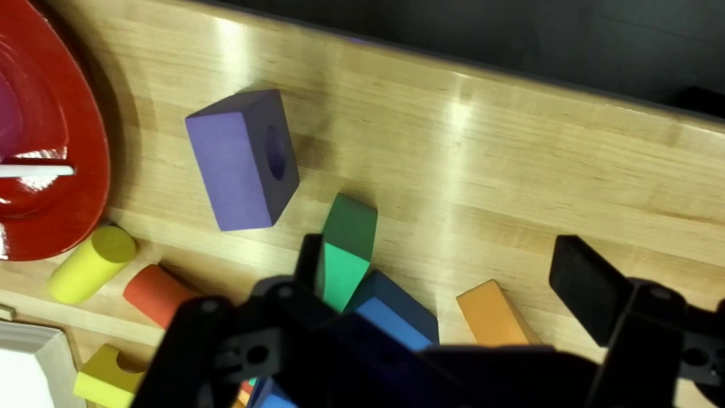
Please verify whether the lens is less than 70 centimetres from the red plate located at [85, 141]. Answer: yes
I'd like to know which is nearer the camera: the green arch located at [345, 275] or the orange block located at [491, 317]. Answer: the green arch
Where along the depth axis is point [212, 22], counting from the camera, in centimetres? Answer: about 29 centimetres
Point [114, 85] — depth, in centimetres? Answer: about 31 centimetres
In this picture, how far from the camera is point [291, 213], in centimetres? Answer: about 34 centimetres
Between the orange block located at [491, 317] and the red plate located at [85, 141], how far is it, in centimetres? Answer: about 35 centimetres
